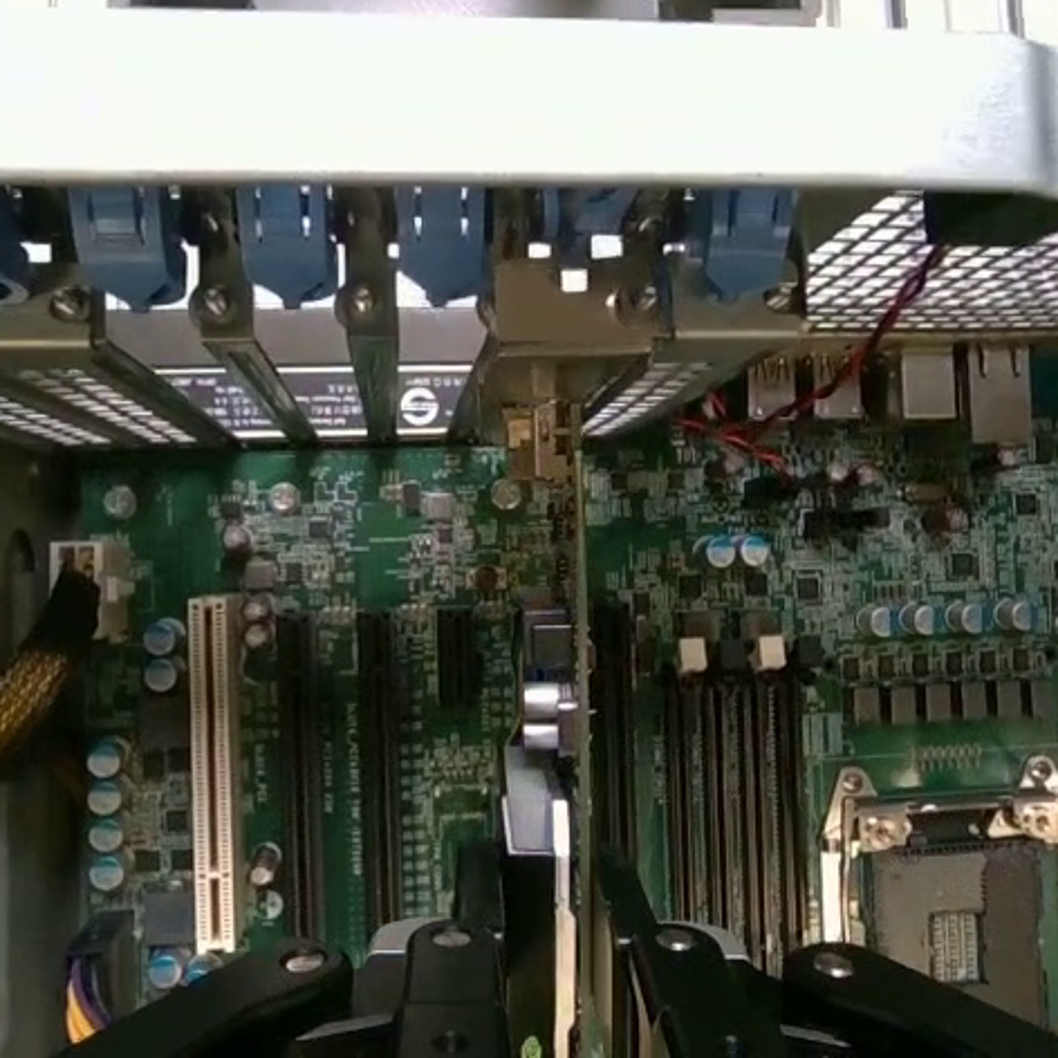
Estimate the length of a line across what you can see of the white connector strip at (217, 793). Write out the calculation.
Real size: about 8.6 cm
Endpoints: (215, 595), (220, 949)
Apparent size = sqrt((220 - 215)^2 + (949 - 595)^2) = 354 px
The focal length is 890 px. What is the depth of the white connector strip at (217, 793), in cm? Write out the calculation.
Distance = focal length * real size / apparent size = 890 * 8.6 / 354 = 21.6 cm
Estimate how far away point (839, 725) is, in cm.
24.2
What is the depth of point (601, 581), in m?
0.239
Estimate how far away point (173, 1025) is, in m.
0.080
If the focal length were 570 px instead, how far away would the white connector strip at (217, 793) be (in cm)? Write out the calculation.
Distance = focal length * real size / apparent size = 570 * 8.6 / 354 = 13.8 cm
